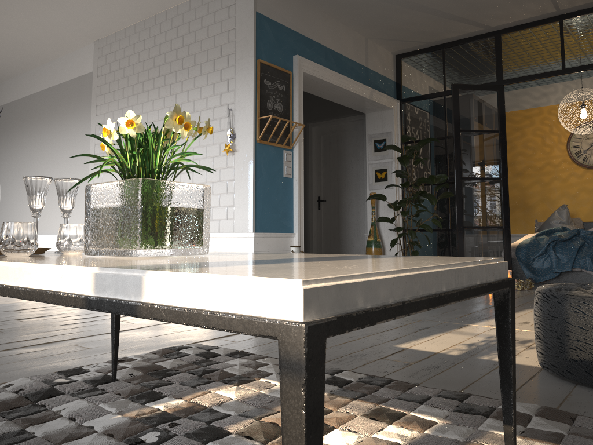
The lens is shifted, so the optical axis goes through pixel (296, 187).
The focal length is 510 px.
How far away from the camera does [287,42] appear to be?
16.6 feet

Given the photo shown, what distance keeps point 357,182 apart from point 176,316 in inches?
270

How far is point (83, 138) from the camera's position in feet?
21.1

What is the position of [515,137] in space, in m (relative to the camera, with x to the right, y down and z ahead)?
(3.61, -0.82, 8.43)

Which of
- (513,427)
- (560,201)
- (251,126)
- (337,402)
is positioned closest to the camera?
(513,427)

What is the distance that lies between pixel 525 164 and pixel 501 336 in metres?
7.99

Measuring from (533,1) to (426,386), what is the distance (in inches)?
189

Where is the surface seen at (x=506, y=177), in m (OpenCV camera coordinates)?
(2.41, -0.11, 5.89)

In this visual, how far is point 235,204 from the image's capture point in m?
4.64

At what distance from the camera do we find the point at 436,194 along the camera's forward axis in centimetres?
607

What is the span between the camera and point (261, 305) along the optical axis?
1.83 feet

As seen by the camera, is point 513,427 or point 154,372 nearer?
point 513,427

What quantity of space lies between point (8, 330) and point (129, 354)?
1.14m

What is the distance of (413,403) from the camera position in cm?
163

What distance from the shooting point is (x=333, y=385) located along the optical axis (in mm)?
1850

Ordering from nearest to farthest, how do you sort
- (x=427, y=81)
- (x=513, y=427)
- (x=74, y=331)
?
(x=513, y=427), (x=74, y=331), (x=427, y=81)

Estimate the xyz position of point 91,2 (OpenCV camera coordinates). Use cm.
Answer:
(-213, -193, 534)

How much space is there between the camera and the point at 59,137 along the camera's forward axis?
268 inches

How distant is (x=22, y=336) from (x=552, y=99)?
8.00 metres

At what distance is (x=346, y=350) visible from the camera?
2.52 metres

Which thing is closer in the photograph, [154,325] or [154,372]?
[154,372]

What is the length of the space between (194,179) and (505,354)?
4239mm

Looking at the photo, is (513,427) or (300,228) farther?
(300,228)
